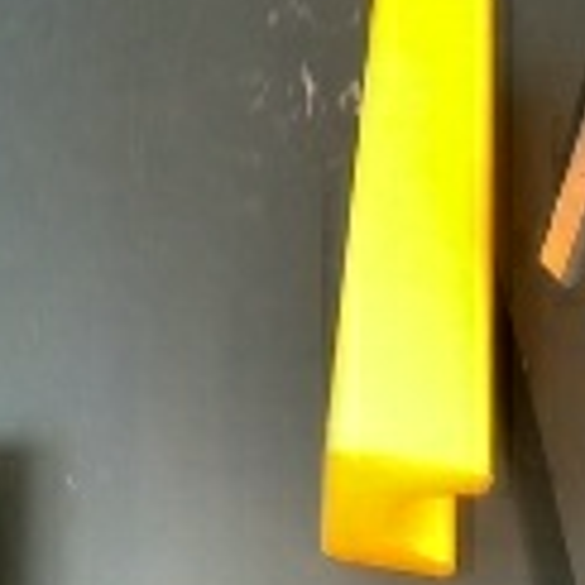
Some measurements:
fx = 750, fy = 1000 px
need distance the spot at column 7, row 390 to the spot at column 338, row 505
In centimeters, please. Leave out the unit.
8.8

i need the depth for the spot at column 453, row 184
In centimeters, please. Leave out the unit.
15.1

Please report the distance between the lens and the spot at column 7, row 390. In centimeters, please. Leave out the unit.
18.8

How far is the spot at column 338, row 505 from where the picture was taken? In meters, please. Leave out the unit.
0.149

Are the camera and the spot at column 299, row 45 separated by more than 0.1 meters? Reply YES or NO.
YES

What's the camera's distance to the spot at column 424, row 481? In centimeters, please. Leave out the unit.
13.2

